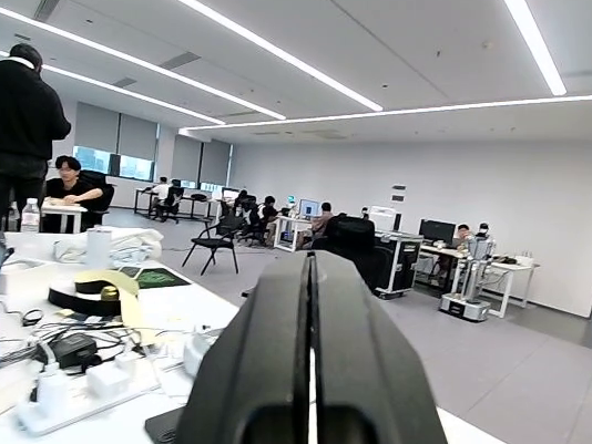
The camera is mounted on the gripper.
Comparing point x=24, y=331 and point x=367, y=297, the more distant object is point x=24, y=331.
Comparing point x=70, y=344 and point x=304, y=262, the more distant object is point x=70, y=344.
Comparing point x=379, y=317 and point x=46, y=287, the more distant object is point x=46, y=287.
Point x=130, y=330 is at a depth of 79.7 cm.
